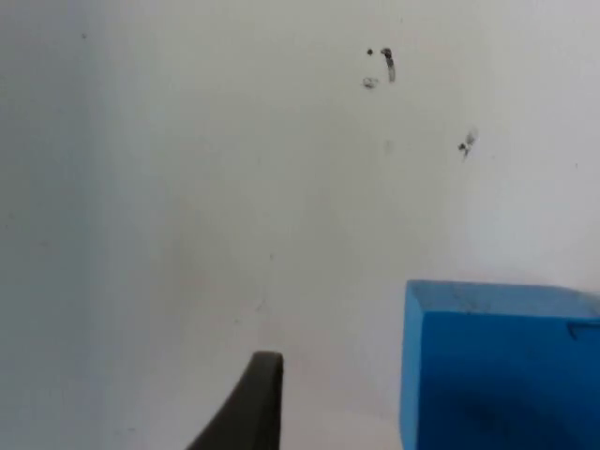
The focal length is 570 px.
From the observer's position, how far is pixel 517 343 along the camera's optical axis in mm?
136

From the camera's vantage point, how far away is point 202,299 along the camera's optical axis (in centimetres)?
19.6

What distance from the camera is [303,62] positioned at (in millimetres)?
189

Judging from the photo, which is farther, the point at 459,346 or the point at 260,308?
the point at 260,308

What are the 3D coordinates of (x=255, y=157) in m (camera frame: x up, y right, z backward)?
(0.028, -0.015, -0.192)

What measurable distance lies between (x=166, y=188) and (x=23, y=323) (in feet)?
0.23

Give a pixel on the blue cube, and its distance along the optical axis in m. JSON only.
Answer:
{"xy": [502, 366], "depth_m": 0.136}

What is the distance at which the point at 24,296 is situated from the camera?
0.20m

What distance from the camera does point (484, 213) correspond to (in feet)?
0.60

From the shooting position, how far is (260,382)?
9.9cm

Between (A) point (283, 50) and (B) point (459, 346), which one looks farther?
(A) point (283, 50)

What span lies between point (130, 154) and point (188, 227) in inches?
1.26

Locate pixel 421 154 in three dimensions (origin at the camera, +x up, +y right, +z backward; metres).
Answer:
(0.028, 0.040, -0.186)

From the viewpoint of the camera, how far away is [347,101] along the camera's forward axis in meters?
0.19

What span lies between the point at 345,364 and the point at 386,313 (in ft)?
0.07

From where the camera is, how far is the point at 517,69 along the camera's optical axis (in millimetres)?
182

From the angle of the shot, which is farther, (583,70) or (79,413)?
(79,413)

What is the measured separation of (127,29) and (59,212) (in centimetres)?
6.7
